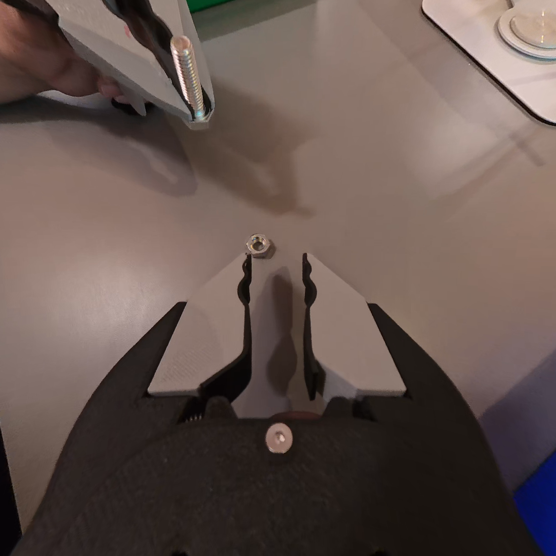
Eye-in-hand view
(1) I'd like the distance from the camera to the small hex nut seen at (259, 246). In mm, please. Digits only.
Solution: 186
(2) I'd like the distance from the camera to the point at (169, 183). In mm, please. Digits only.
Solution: 203
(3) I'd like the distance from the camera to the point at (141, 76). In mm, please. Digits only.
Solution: 116
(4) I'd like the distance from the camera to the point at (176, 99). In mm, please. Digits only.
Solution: 120
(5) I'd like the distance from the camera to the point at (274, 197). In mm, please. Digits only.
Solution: 200
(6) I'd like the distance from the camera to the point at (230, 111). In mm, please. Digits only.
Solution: 228
